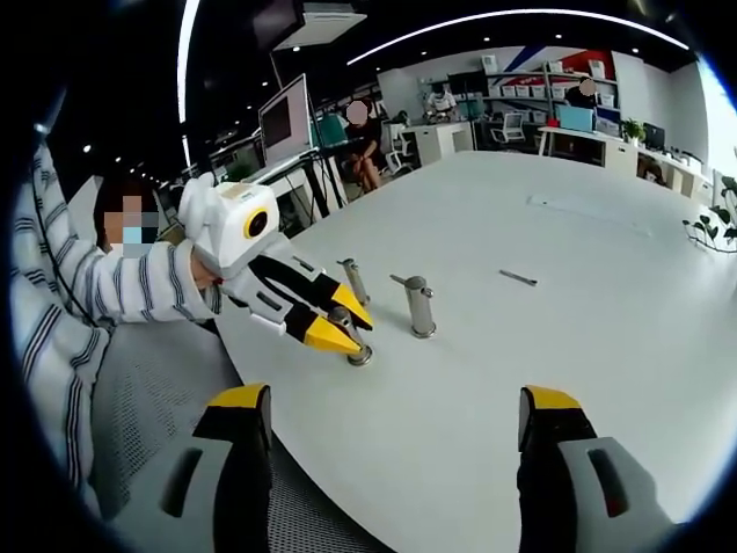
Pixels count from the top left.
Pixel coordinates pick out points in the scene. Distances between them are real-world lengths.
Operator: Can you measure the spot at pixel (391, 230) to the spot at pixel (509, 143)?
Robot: Approximately 4.625 m
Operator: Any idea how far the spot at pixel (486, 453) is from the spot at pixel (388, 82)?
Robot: Approximately 6.695 m
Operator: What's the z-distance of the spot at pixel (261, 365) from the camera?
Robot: Approximately 0.267 m
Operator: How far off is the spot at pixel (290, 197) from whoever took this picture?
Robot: Approximately 2.395 m
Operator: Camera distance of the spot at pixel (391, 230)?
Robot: Approximately 0.460 m
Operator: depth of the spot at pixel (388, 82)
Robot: Approximately 4.667 m
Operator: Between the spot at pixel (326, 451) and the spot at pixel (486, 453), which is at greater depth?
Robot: The spot at pixel (326, 451)
